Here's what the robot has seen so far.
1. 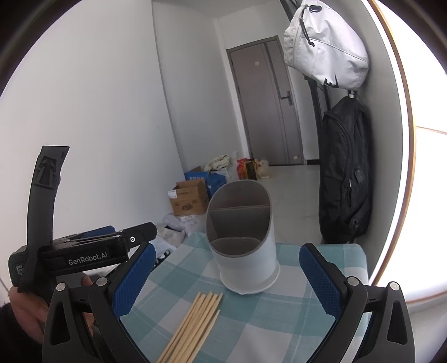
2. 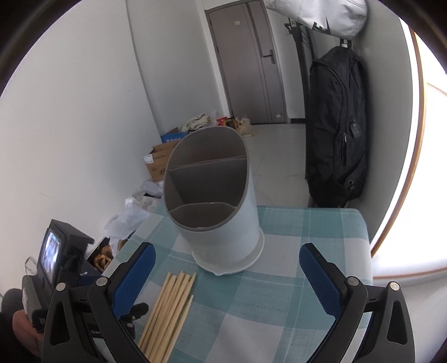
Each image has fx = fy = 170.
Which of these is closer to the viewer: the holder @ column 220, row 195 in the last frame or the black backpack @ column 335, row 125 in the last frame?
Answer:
the holder
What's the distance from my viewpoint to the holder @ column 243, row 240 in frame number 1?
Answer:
10 inches
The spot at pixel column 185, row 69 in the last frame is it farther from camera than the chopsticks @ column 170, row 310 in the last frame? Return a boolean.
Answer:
true
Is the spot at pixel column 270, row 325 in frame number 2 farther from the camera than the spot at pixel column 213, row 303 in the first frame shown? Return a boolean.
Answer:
false
